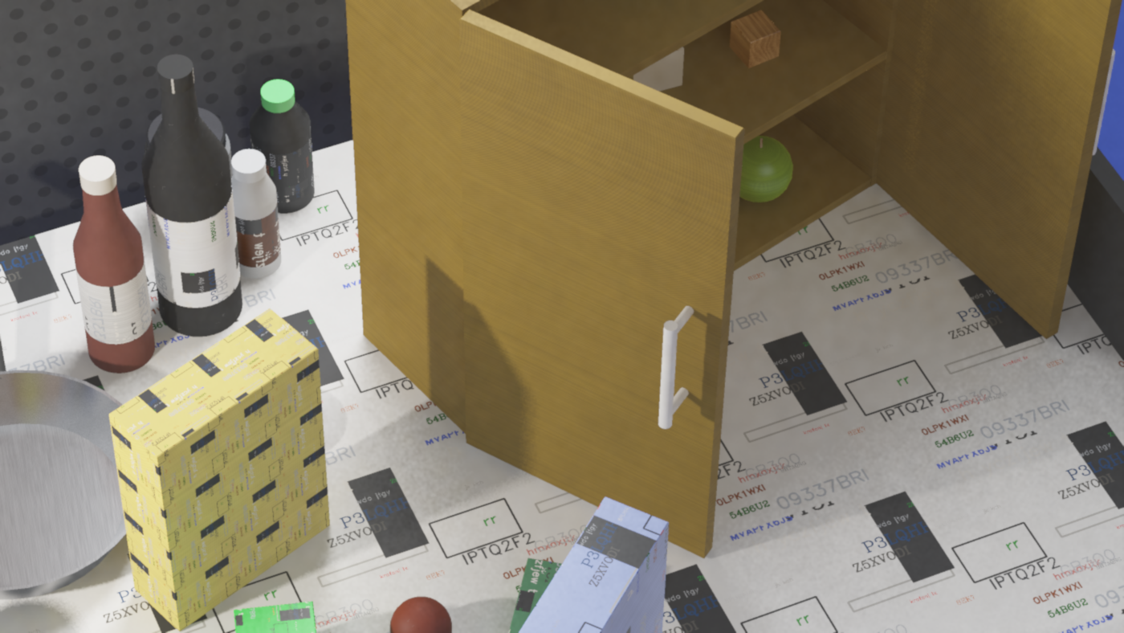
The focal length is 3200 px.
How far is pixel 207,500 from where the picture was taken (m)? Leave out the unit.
2.58
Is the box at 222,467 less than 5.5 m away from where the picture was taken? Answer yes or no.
Yes
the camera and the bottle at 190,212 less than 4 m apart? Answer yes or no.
Yes
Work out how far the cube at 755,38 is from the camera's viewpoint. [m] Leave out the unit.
2.85
